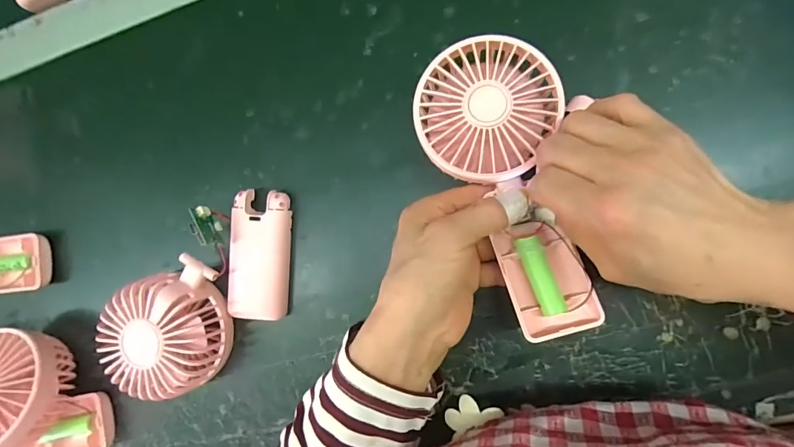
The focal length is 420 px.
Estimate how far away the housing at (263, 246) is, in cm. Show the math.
Opposite edges: (270, 190), (264, 320)
Physical size ≈ 9.8 cm
Apparent size = √((270 − 264)² + (320 − 190)²) = 130 px
Depth = focal length × physical size / apparent size = 420 × 9.8 / 130 = 31.7 cm
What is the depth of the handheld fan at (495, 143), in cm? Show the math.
Opposite edges: (476, 35), (531, 342)
Physical size ≈ 18.8 cm
Apparent size = √((531 − 476)² + (342 − 35)²) = 312 px
Depth = focal length × physical size / apparent size = 420 × 18.8 / 312 = 25.3 cm
